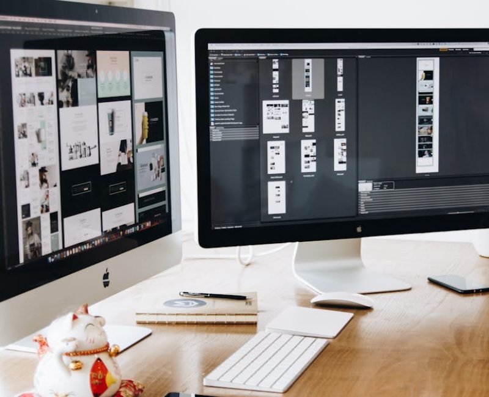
The maximum extent of the black pen is roughly 0.13 m.
A ruler laid along the magic mouse would read about 0.11 m.
Measured along its longest side, the spiral notebook is about 0.21 m.
